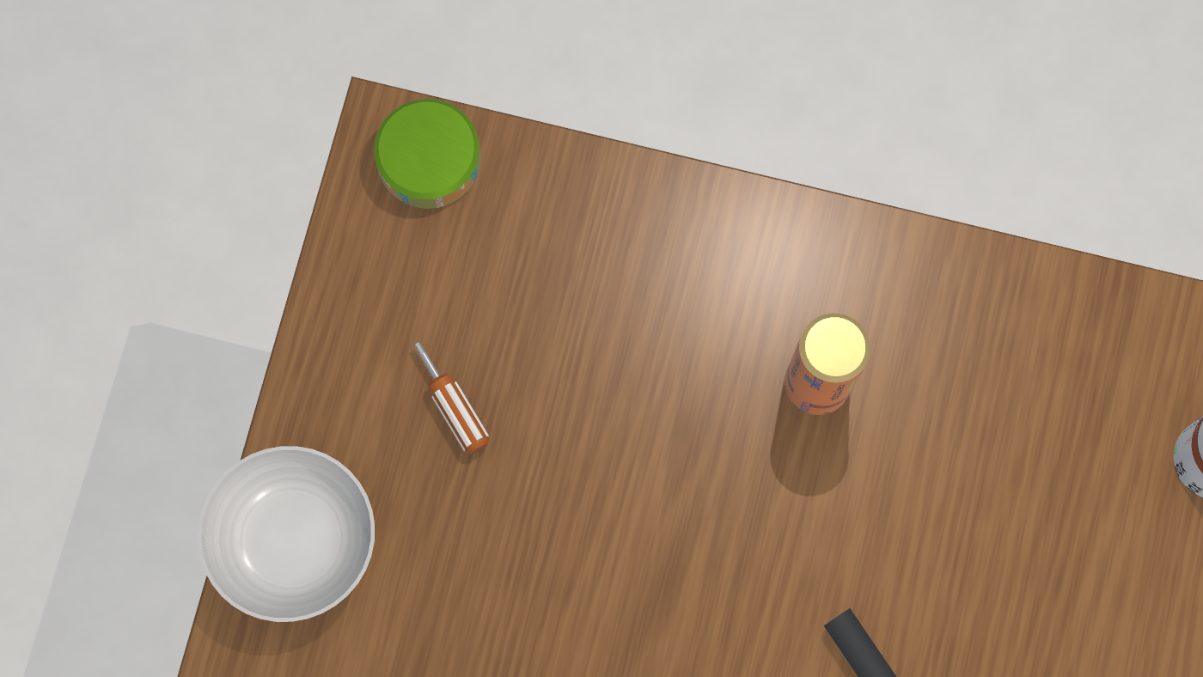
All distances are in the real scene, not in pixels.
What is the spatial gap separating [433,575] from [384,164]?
33.1 centimetres

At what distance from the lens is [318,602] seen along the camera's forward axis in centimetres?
169.8

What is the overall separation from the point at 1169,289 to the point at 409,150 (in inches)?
24.64

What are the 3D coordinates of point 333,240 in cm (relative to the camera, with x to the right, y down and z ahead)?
(-21.8, -8.0, 178.5)

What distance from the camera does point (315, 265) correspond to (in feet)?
5.84

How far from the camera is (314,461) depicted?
1718 mm

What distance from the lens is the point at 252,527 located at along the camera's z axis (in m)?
1.73

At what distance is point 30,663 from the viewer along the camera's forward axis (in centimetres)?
234.6

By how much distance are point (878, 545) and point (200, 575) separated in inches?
36.03

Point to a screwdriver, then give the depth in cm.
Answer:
(455, 408), 173.2 cm

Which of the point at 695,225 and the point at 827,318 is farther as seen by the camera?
the point at 695,225

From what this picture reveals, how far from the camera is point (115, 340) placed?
95.50 inches

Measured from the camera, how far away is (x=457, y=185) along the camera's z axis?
176.2 centimetres

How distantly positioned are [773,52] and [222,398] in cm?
73.4

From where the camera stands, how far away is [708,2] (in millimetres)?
2519

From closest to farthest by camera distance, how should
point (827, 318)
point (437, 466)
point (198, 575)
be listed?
point (827, 318), point (437, 466), point (198, 575)

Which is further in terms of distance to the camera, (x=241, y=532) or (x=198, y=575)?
(x=198, y=575)

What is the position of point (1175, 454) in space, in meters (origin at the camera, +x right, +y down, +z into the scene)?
(0.454, 0.092, 1.736)

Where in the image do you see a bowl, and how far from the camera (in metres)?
[286, 533], 1.727 metres
